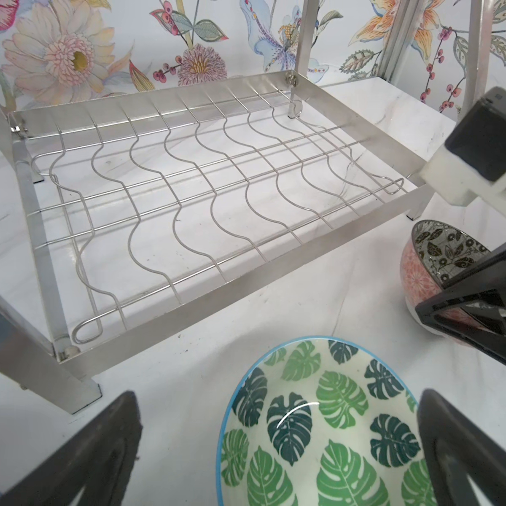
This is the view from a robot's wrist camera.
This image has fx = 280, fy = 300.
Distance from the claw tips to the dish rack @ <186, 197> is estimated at 11.1 inches.
